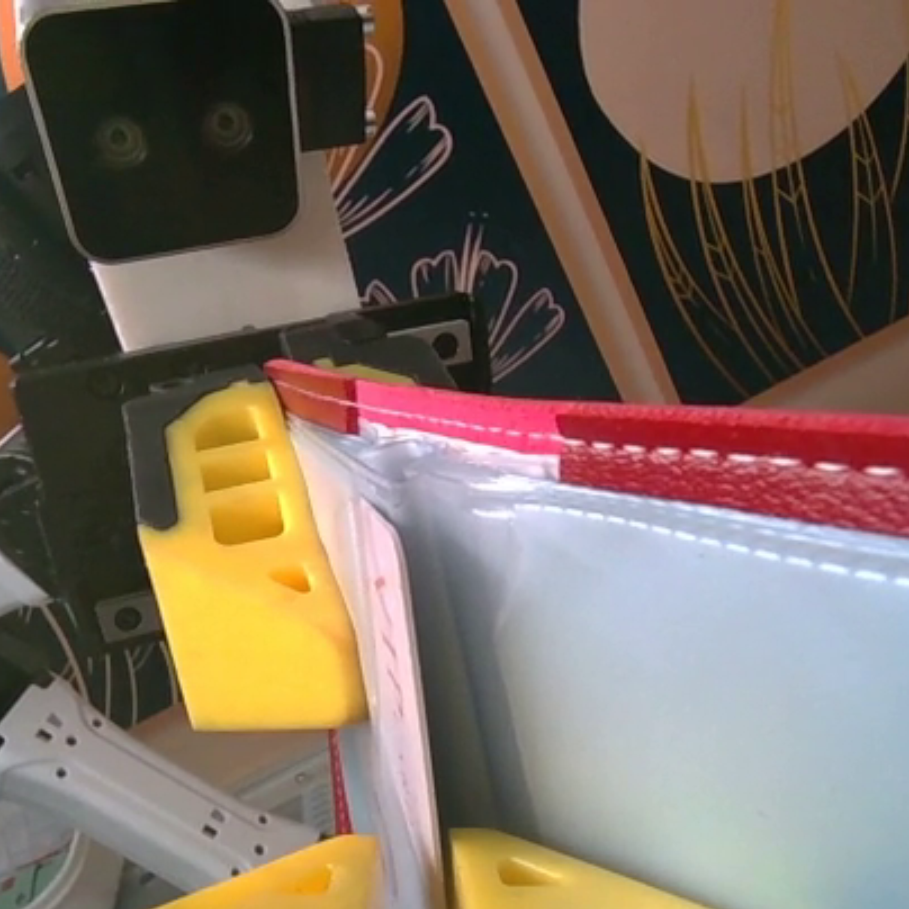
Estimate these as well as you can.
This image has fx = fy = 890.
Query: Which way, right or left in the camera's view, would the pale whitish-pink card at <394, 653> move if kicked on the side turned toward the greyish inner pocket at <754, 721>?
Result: Left.
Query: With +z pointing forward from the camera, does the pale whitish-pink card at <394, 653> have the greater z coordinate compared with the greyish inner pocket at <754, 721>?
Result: Yes.
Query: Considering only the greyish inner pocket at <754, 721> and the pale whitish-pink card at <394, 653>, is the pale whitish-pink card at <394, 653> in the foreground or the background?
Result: The background.
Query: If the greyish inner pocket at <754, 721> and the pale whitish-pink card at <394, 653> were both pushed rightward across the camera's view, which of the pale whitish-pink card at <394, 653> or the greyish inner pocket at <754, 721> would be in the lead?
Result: The greyish inner pocket.
